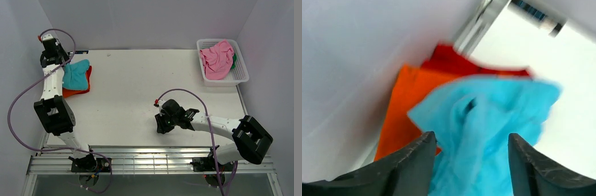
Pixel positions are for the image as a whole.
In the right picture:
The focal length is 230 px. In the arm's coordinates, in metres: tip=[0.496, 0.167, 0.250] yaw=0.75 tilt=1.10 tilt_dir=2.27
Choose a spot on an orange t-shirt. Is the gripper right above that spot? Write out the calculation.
Orange t-shirt: at (400, 105)
Where the gripper would land: (462, 151)
Offset right in the image: about -0.084 m
Offset up in the image: about 0.056 m
Image right, in the arm's axes = (cos(yaw), sin(yaw)) = (cos(0.75), sin(0.75)) = (0.732, 0.682)
Image up, in the arm's axes = (-sin(yaw), cos(yaw)) = (-0.682, 0.732)
Move = offset right * image right + offset up * image up = -0.084 * (0.732, 0.682) + 0.056 * (-0.682, 0.732) = (-0.100, -0.016) m
Target = tip + move = (0.496, 0.167) + (-0.100, -0.016) = (0.396, 0.151) m
Length of the move = sqrt((-0.100)^2 + (-0.016)^2) = 0.101 m
Lined up (within 0.02 m)? 0.101 >= 0.02, so no
